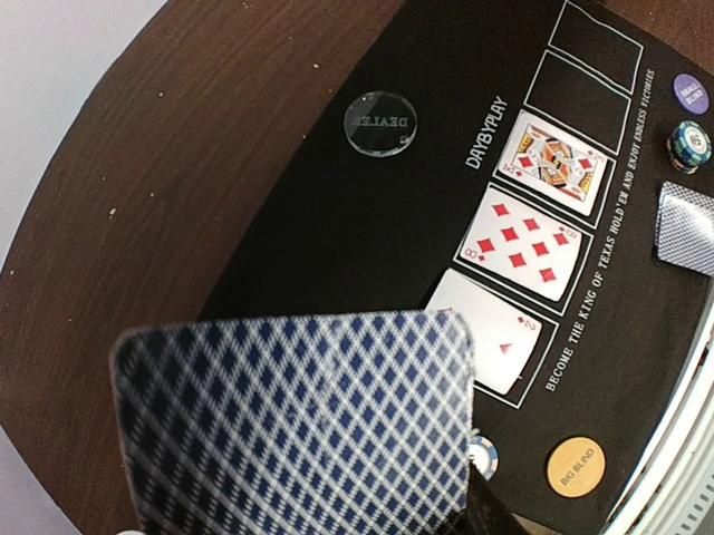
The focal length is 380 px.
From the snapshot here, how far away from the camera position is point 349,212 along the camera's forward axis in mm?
287

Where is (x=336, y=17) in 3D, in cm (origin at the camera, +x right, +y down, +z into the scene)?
(-3.2, -26.8, 32.1)

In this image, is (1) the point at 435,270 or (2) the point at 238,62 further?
(2) the point at 238,62

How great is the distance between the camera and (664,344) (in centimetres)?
24.0

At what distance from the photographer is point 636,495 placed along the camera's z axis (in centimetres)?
23.1

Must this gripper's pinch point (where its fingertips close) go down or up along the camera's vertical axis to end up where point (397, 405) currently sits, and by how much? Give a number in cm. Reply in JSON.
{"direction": "up", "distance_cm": 3.1}

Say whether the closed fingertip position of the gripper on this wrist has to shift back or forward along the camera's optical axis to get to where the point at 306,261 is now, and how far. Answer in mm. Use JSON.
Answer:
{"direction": "forward", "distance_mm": 192}

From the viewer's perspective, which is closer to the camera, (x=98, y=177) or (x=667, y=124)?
(x=667, y=124)

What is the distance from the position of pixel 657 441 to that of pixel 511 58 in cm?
36.7

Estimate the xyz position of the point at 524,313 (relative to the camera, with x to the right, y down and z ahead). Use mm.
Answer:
(116, 26, 260)

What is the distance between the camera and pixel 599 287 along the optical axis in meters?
0.256

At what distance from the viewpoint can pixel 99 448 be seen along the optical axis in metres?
0.293

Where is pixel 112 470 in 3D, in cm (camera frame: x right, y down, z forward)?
(-26.3, 19.8, 28.9)

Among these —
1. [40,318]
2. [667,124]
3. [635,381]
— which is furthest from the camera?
[40,318]

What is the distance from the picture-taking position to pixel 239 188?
0.306 meters

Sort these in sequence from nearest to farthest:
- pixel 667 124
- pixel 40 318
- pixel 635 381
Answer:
pixel 635 381 < pixel 667 124 < pixel 40 318

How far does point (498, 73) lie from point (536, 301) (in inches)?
8.00

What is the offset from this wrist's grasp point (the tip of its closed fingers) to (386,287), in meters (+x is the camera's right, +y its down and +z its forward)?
(0.013, -0.046, 0.182)

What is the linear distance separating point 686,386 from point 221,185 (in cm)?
45.2

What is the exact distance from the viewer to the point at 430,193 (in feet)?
0.929

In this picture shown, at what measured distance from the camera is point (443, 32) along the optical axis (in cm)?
30.1

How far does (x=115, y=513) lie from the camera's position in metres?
0.283

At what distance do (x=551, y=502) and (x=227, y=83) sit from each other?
0.476m

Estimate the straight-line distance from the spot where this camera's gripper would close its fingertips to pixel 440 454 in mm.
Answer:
38

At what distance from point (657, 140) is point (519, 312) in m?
0.223

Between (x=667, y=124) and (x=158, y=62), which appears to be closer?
(x=667, y=124)

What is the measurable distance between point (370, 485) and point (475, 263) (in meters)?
0.231
